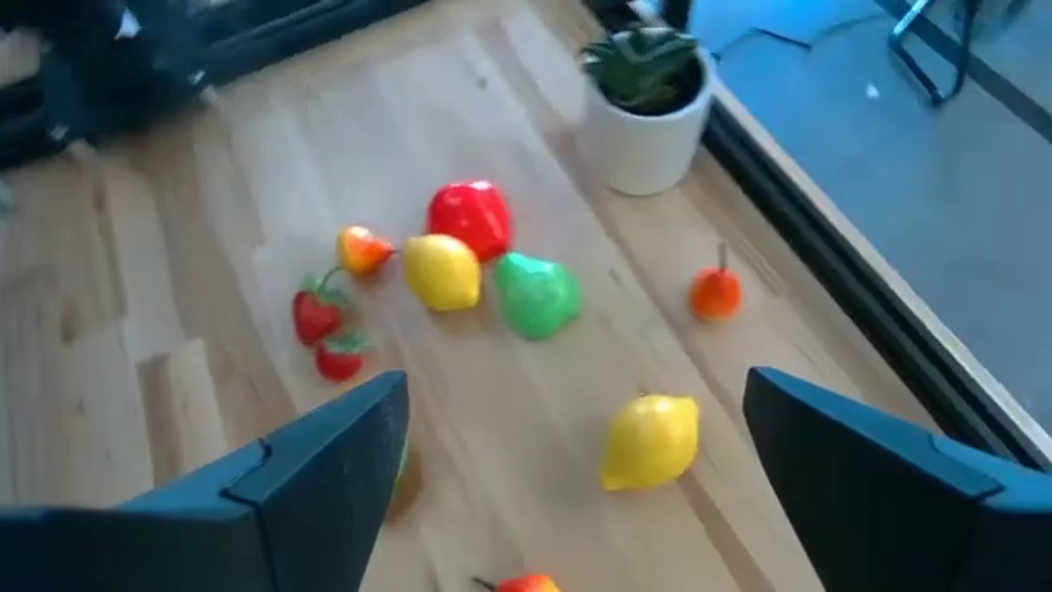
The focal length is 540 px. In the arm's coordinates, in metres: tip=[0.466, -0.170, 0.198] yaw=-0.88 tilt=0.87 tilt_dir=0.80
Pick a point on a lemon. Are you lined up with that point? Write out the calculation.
Lemon: at (651, 443)
Spot straight below the gripper: (602, 510)
Gap right in the image ≈ 0.025 m
Gap up in the image ≈ 0.024 m
Image right, in the arm's axes = (cos(yaw), sin(yaw)) = (cos(-0.88), sin(-0.88)) = (0.637, -0.771)
Image up, in the arm's axes = (-sin(yaw), cos(yaw)) = (0.771, 0.637)
Move = gap right · image right + gap up · image up = 0.025 · (0.637, -0.771) + 0.024 · (0.771, 0.637) = (0.034, -0.004) m
Target = tip + move = (0.466, -0.170) + (0.034, -0.004) = (0.500, -0.174) m
Distance to move = √(0.034² + (-0.004)²) = 0.034 m
Lined up (within 0.02 m)? 0.034 ≥ 0.02, so no
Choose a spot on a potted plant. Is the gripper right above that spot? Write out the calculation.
Potted plant: at (648, 101)
Spot straight below the gripper: (602, 510)
Gap right in the image ≈ 0.039 m
Gap up in the image ≈ 0.213 m
Image right, in the arm's axes = (cos(yaw), sin(yaw)) = (cos(-0.88), sin(-0.88)) = (0.637, -0.771)
Image up, in the arm's axes = (-sin(yaw), cos(yaw)) = (0.771, 0.637)
Move = gap right · image right + gap up · image up = 0.039 · (0.637, -0.771) + 0.213 · (0.771, 0.637) = (0.189, 0.106) m
Target = tip + move = (0.466, -0.170) + (0.189, 0.106) = (0.655, -0.064) m
Distance to move = √(0.189² + 0.106²) = 0.217 m
Lined up (within 0.02 m)? 0.217 ≥ 0.02, so no
